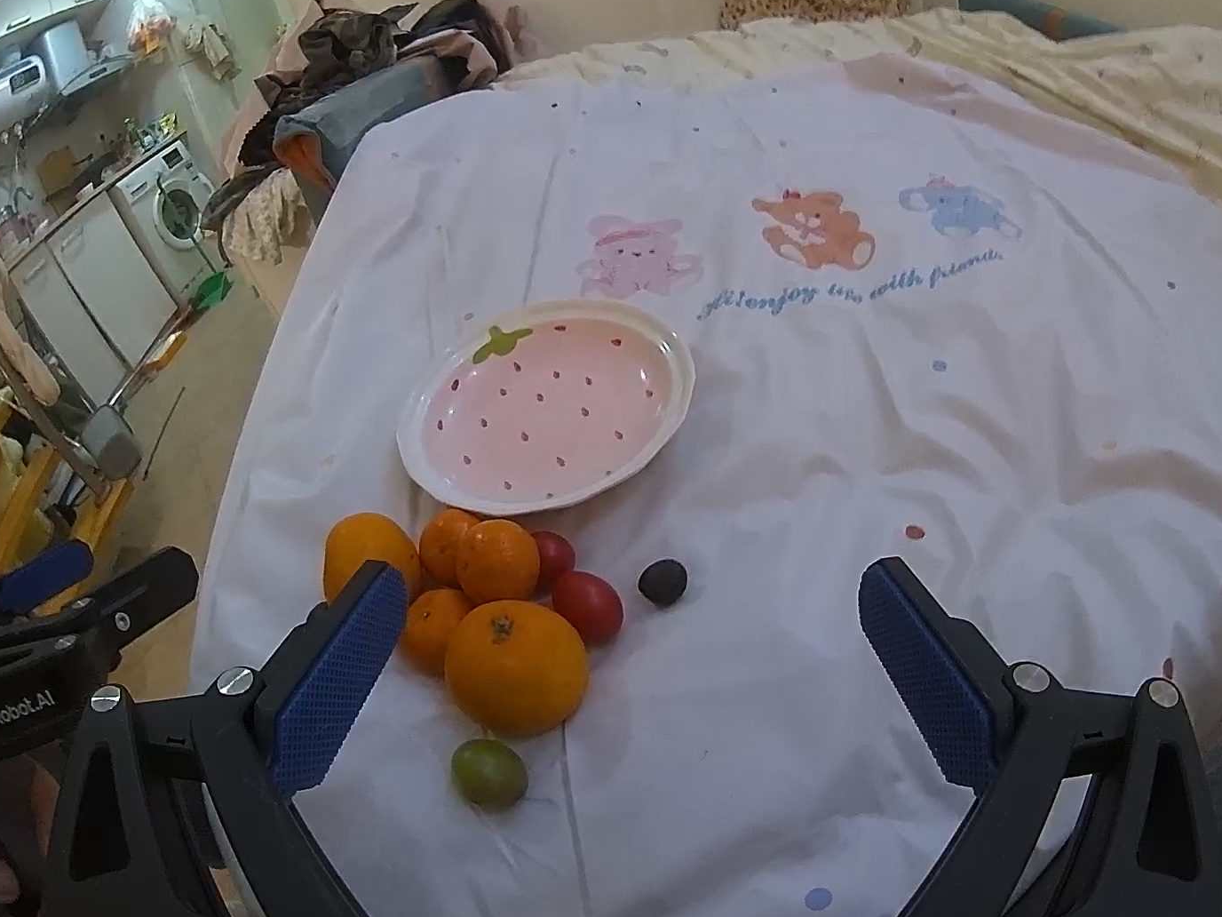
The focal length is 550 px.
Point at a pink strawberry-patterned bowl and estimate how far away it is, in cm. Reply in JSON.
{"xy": [565, 396], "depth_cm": 37.9}
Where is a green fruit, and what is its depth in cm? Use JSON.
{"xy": [490, 773], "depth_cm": 17.6}
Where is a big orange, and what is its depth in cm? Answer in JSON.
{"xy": [515, 665], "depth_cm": 19.7}
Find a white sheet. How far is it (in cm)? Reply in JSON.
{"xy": [1092, 312], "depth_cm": 30.5}
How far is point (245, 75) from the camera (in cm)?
210.2
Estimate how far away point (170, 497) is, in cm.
111.4
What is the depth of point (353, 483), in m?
0.324
